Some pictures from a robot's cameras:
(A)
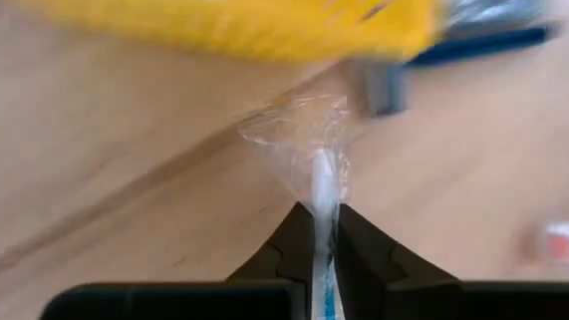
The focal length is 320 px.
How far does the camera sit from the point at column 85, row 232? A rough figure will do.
102 mm.
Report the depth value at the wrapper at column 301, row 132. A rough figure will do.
123 mm.
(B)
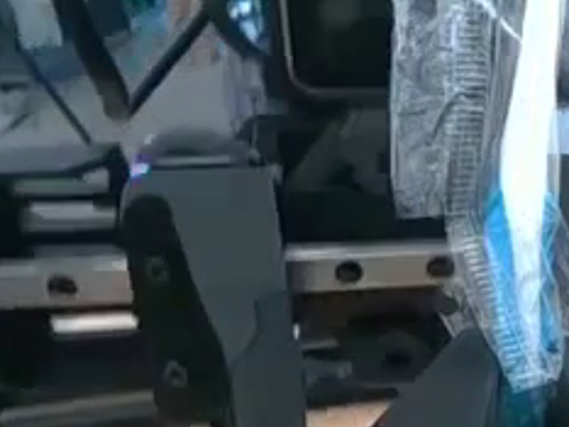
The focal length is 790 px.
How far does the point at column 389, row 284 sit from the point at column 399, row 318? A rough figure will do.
12 mm.
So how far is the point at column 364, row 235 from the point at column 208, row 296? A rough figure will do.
45 mm.
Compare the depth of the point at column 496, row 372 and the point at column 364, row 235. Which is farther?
The point at column 364, row 235.
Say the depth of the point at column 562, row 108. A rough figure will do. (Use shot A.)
170 mm.
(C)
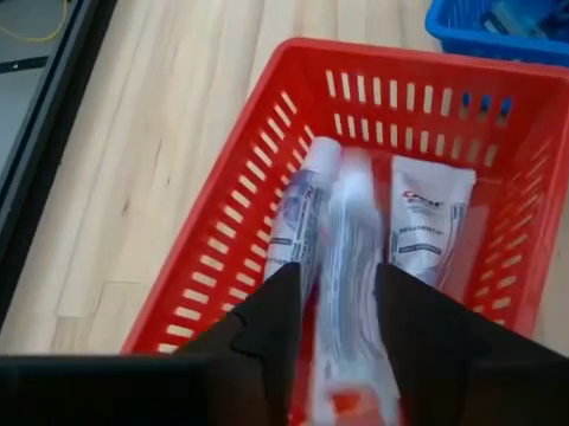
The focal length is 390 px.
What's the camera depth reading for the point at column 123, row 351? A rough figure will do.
129 mm.
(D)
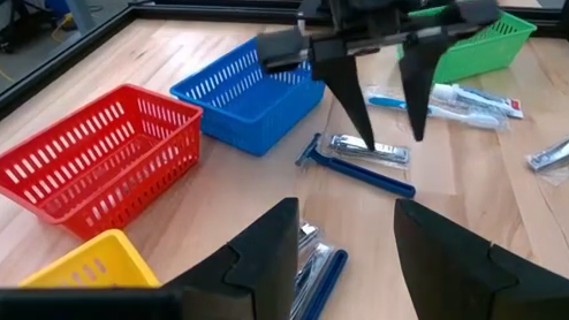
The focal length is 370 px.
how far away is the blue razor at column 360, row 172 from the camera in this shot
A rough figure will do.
344 mm.
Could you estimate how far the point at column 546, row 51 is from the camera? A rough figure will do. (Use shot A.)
166 mm.
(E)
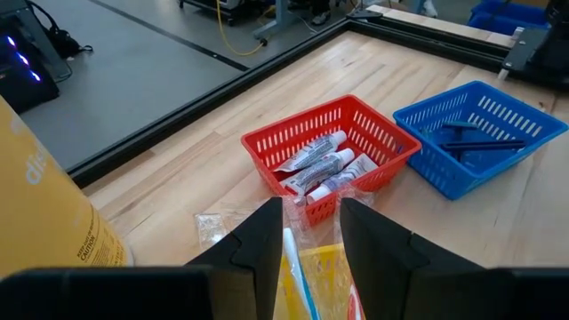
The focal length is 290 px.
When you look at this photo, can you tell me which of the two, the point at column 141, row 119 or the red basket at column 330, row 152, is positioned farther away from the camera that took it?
The point at column 141, row 119.
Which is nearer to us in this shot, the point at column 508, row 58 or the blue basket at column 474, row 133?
The blue basket at column 474, row 133.
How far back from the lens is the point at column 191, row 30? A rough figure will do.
2678 mm.
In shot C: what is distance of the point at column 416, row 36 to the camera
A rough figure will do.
209 mm.
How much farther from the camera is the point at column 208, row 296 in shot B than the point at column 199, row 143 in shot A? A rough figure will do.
44 mm.
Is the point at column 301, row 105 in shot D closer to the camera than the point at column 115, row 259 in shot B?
No.
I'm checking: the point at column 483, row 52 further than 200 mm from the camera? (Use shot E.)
Yes.
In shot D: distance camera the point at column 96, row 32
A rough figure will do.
597 mm.
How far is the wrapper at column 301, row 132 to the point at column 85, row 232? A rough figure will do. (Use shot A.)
79 mm.
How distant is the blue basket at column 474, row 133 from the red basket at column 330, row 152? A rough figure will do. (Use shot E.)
199 mm.
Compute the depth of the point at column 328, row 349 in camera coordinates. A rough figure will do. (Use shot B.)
200 mm.
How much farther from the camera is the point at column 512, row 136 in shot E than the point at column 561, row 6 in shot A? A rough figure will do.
175 mm.
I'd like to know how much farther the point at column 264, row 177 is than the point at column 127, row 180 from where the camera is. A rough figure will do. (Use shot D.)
51 mm.
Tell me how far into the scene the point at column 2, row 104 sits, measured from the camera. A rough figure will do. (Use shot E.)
139 mm.
